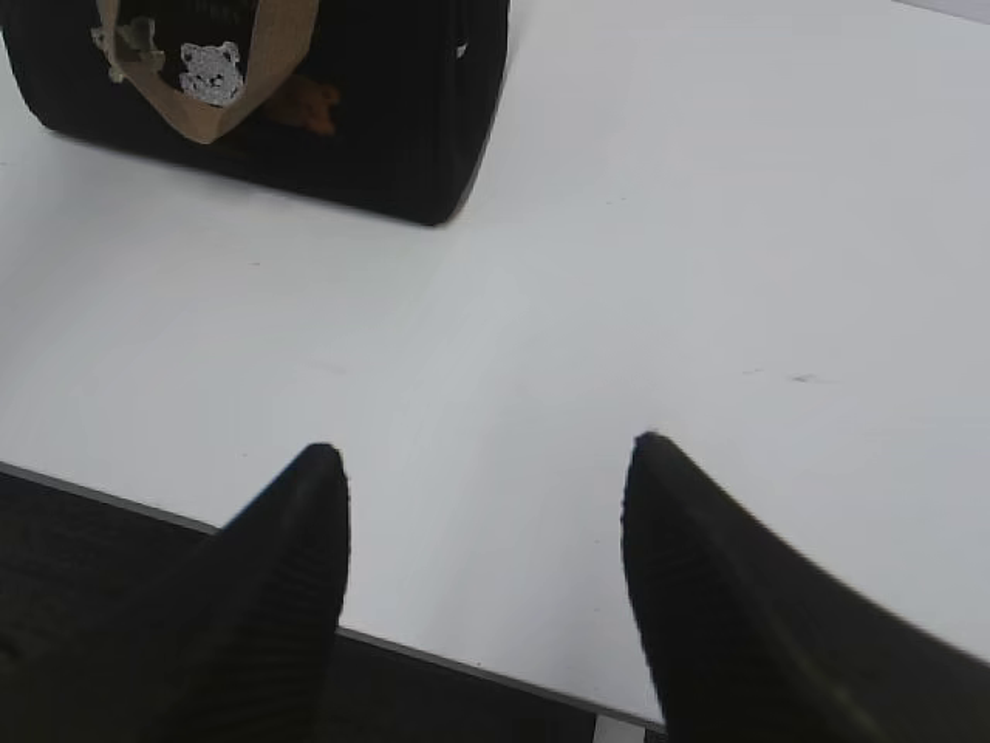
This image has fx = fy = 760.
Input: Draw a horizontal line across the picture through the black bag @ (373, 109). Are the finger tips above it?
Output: no
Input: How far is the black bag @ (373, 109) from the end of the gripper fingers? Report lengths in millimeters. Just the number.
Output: 293
